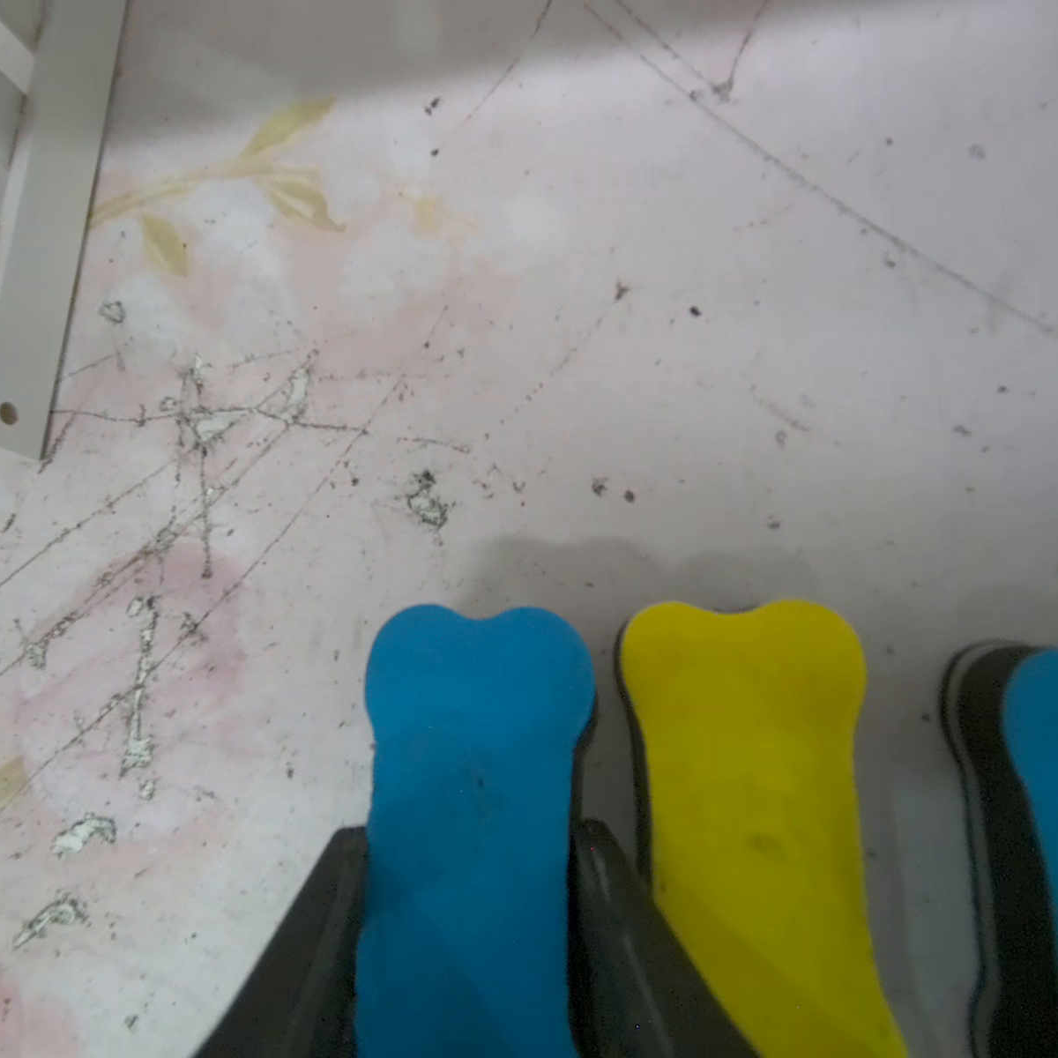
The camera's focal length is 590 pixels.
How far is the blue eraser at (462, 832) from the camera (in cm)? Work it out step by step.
Actual size ≈ 3.0 cm
Edge pixels: (366, 830), (569, 836)
Size in pixels = √((569 − 366)² + (836 − 830)²) = 203 px
Depth = focal length × actual size ÷ size in pixels = 590 × 3.0 ÷ 203 = 8.7 cm
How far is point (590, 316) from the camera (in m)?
0.136
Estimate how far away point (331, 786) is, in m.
0.129
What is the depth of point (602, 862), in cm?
8.2
